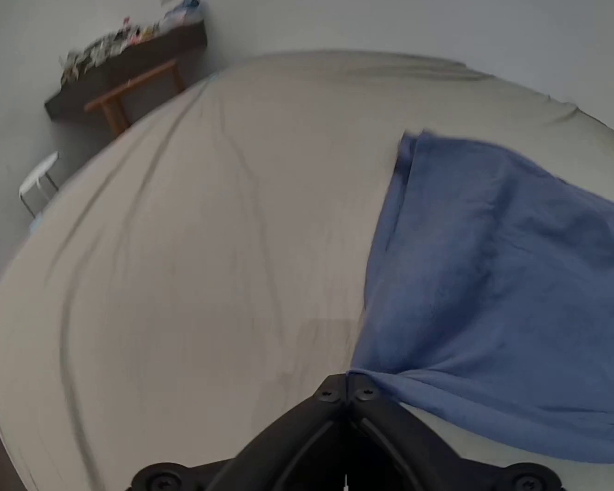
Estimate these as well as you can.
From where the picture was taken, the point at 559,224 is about 204 mm away.
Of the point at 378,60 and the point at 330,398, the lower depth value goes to the point at 330,398.
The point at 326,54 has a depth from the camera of 885 mm.
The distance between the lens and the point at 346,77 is 657 mm.
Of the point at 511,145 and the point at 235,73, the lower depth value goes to the point at 511,145.
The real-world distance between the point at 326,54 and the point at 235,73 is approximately 362 mm.
